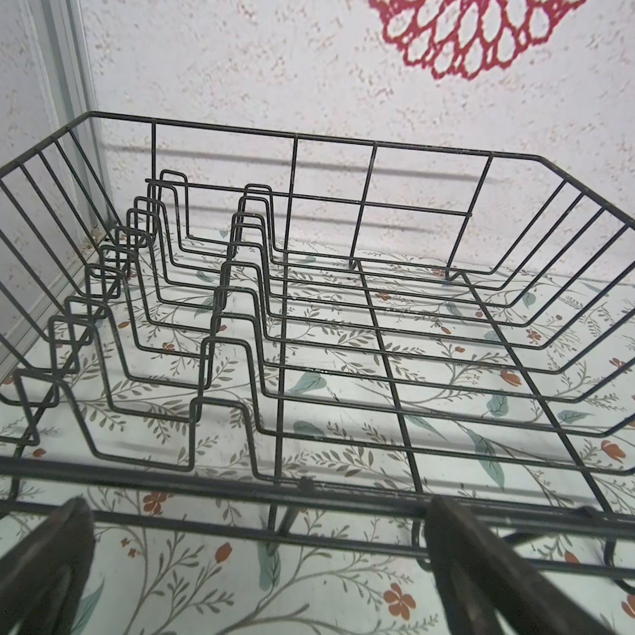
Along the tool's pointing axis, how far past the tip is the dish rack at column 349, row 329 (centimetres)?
22.3 cm

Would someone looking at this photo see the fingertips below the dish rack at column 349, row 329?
yes

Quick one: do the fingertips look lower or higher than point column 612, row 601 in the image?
higher

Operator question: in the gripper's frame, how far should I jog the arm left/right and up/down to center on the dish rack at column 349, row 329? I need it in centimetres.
8.1 cm right and 7.0 cm down

